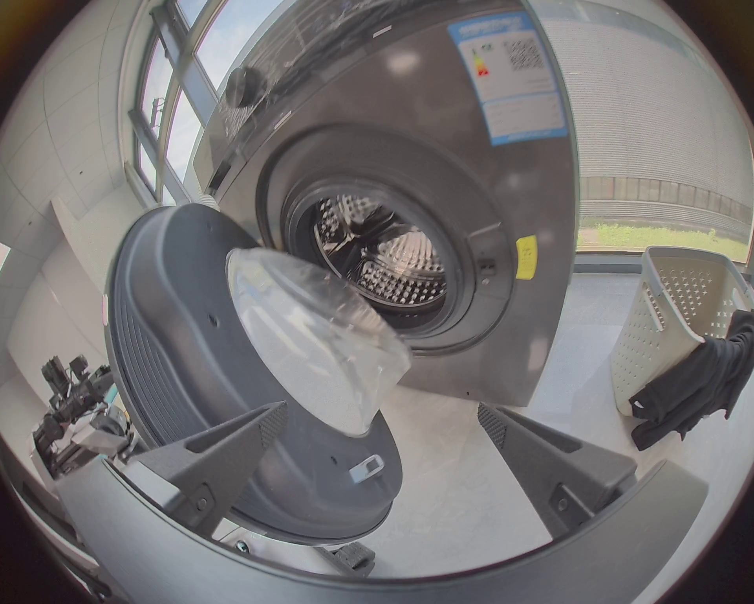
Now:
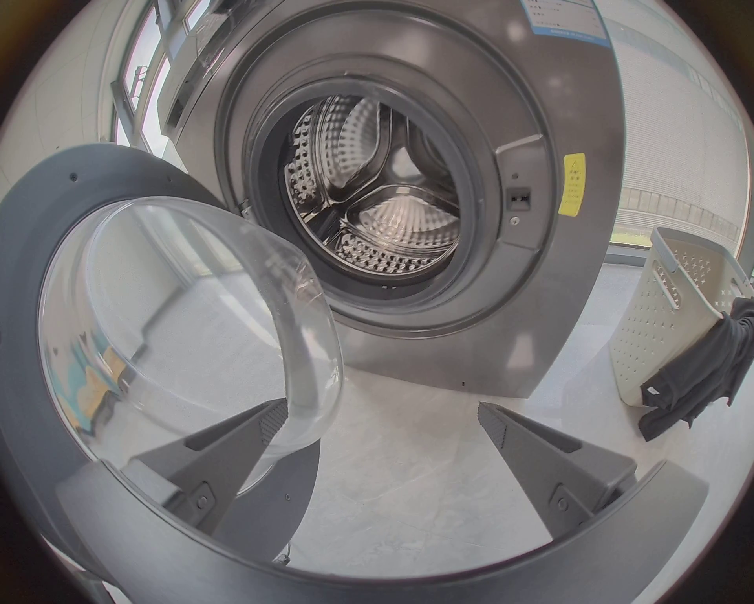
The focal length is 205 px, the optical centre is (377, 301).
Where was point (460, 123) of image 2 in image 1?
[440, 218]
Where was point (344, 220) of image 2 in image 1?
[365, 249]
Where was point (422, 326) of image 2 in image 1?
[428, 348]
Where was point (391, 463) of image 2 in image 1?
[406, 460]
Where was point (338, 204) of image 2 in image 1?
[359, 237]
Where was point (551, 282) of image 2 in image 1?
[521, 321]
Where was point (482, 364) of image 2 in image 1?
[480, 378]
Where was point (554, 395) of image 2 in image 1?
[553, 405]
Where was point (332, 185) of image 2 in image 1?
[353, 222]
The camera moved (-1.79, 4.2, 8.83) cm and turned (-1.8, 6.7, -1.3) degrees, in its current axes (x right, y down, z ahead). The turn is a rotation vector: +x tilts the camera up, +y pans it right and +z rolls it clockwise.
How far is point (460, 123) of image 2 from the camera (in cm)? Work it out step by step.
Match in image 1: (440, 218)
Lens distortion: too large to triangulate
Depth ≈ 11.8 cm
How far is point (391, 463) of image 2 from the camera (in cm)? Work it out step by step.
Match in image 1: (406, 460)
Lens distortion: too large to triangulate
Depth ≈ 39.6 cm
